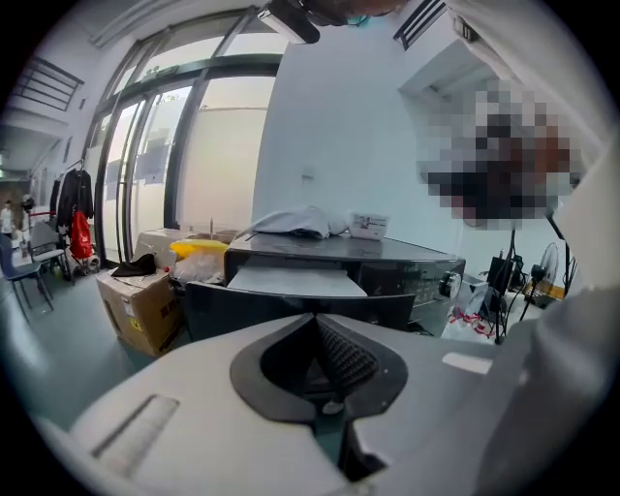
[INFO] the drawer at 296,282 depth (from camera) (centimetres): 16.9
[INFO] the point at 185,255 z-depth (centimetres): 70.8
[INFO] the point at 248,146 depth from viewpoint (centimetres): 114.0
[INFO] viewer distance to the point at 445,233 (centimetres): 136.5
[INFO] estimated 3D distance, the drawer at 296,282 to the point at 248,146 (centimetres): 147.9
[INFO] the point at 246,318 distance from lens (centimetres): 10.7
